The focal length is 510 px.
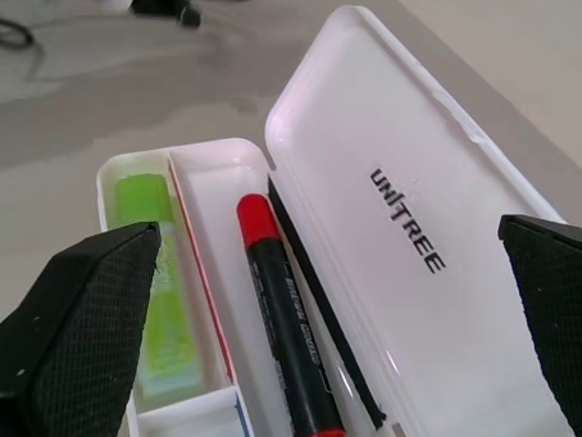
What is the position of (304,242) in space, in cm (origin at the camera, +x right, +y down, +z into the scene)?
(0.7, 1.2, 25.4)

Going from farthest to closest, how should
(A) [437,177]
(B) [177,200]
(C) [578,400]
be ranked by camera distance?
(B) [177,200] → (A) [437,177] → (C) [578,400]

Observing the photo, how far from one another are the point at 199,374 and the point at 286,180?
0.378 feet

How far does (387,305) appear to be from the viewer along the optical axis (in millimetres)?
218

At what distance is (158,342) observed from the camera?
0.208 metres

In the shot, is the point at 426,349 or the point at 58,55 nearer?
the point at 426,349

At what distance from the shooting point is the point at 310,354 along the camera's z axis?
8.11 inches

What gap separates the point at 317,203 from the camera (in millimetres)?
257

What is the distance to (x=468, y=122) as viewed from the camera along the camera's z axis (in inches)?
7.32

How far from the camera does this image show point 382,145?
8.85 inches

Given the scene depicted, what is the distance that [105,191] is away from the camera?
0.263 m

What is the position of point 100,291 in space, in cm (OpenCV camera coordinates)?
(-2.7, 1.0, 7.3)

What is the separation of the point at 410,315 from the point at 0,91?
305 millimetres

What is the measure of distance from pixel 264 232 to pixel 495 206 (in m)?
0.109

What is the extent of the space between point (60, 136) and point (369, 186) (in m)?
0.201

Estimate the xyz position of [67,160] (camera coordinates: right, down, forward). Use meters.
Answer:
(-0.132, -0.034, 0.298)

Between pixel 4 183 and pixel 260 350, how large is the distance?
178 millimetres

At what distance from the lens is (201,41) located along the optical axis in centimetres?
39.9

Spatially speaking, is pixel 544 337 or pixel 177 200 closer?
pixel 544 337

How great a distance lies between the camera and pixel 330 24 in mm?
253

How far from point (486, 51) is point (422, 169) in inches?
11.67

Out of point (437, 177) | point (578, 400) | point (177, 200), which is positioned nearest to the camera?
point (578, 400)
